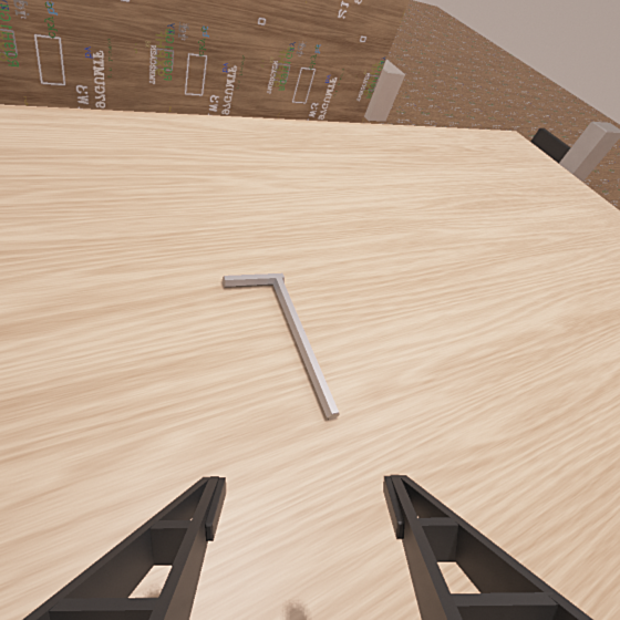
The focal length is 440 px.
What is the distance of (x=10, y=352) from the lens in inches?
6.77

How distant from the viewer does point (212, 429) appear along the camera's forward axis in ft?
0.575

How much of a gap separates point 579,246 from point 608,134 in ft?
5.863

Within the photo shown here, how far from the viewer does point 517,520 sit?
188 mm

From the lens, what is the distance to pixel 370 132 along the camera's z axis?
0.417m

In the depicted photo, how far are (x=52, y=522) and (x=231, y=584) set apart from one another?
2.38 inches

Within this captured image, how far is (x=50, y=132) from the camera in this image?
0.895 ft

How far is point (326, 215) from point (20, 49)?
451 millimetres

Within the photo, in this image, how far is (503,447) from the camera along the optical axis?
0.212 m

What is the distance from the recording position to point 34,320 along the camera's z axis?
0.605 ft

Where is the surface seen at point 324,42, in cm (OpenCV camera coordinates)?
(2.2, -40.0, 65.6)

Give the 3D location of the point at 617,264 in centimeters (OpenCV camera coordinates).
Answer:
(26.8, -4.0, 38.3)

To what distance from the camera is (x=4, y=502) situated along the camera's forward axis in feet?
0.456

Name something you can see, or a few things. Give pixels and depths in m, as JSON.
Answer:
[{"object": "hex key", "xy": [296, 330], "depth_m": 0.216}]

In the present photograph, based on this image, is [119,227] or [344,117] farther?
[344,117]

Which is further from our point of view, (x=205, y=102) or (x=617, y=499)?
(x=205, y=102)

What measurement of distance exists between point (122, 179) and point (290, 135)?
15.5 cm

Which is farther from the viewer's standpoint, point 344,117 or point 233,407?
point 344,117
